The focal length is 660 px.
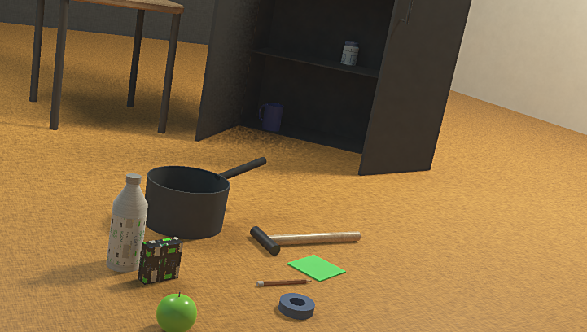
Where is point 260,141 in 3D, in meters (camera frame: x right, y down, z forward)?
(-0.128, -0.095, 2.542)

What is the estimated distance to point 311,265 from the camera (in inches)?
59.57

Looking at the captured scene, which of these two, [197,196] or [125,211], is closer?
[125,211]

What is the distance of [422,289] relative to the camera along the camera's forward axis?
1510 mm

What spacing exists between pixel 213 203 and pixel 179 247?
0.775ft

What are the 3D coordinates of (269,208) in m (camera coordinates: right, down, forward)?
(-0.068, 0.118, 1.836)

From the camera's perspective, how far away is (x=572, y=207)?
7.949 ft

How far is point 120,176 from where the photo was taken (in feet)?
6.140

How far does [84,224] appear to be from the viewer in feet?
4.966

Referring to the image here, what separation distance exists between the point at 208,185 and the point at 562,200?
146.8 centimetres

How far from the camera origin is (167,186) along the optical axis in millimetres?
1678

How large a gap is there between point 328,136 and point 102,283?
1661 millimetres

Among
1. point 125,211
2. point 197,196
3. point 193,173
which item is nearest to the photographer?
point 125,211

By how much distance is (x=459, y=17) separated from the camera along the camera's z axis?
7.808 ft

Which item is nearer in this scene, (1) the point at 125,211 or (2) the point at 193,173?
(1) the point at 125,211

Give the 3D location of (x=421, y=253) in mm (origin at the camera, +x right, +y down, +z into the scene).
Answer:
(329, 225, 1721)

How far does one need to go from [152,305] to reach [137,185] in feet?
0.779

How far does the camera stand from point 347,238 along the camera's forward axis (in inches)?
66.48

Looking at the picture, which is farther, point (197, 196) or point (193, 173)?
point (193, 173)

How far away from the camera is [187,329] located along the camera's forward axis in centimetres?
113.8

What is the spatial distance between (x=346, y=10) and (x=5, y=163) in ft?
4.981

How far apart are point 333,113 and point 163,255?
1.659m

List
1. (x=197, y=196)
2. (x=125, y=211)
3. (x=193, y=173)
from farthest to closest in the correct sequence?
(x=193, y=173) > (x=197, y=196) > (x=125, y=211)
